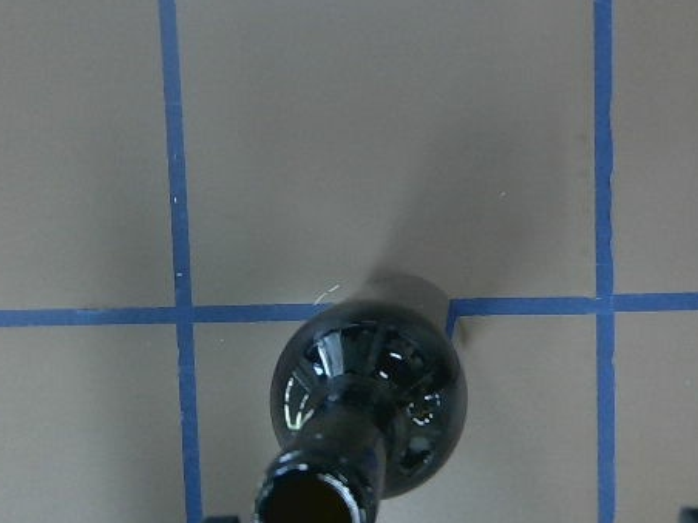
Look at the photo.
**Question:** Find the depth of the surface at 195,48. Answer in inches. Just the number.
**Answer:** 16.3

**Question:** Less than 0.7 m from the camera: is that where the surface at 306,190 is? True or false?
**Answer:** true

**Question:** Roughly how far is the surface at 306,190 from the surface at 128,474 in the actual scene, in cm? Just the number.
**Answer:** 20.2

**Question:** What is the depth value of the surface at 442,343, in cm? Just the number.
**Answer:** 24.8

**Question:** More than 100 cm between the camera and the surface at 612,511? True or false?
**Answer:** false

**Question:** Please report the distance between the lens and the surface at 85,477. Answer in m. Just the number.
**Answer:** 0.445

